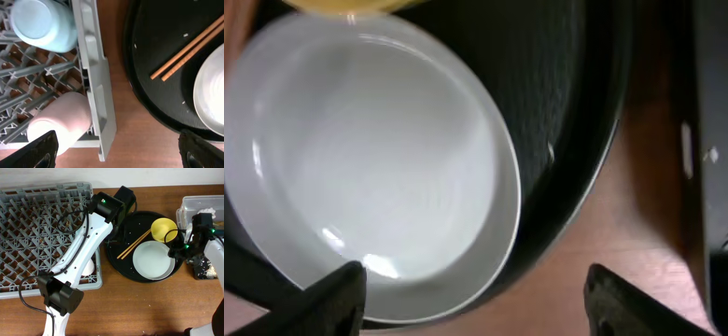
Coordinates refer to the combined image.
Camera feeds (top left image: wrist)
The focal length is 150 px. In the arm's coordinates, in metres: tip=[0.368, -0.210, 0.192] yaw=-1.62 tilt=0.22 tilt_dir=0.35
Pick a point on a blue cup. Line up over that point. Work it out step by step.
Blue cup: pixel (39, 23)
Going straight down, the gripper lands at: (128, 78)
Offset right in the image ≈ -0.099 m
Offset up in the image ≈ 0.081 m
Image right, in the arm's axes = (cos(yaw), sin(yaw)) = (cos(-1.62), sin(-1.62)) = (-0.049, -0.999)
Image up, in the arm's axes = (-sin(yaw), cos(yaw)) = (0.999, -0.049)
Move = offset right × image right + offset up × image up = -0.099 × (-0.049, -0.999) + 0.081 × (0.999, -0.049) = (0.086, 0.095) m
Target = tip + move = (0.368, -0.210) + (0.086, 0.095) = (0.454, -0.115) m
Length of the move = √(0.086² + 0.095²) = 0.128 m
Lined up already (within 0.02 m)? 0.128 ≥ 0.02, so no
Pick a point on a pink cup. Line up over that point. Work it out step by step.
Pink cup: pixel (60, 122)
Going straight down, the gripper lands at: (128, 78)
Offset right in the image ≈ -0.077 m
Offset up in the image ≈ -0.035 m
Image right, in the arm's axes = (cos(yaw), sin(yaw)) = (cos(-1.62), sin(-1.62)) = (-0.049, -0.999)
Image up, in the arm's axes = (-sin(yaw), cos(yaw)) = (0.999, -0.049)
Move = offset right × image right + offset up × image up = -0.077 × (-0.049, -0.999) + (-0.035) × (0.999, -0.049) = (-0.031, 0.079) m
Target = tip + move = (0.368, -0.210) + (-0.031, 0.079) = (0.337, -0.131) m
Length of the move = √((-0.031)² + 0.079²) = 0.085 m
Lined up already (within 0.02 m)? 0.085 ≥ 0.02, so no
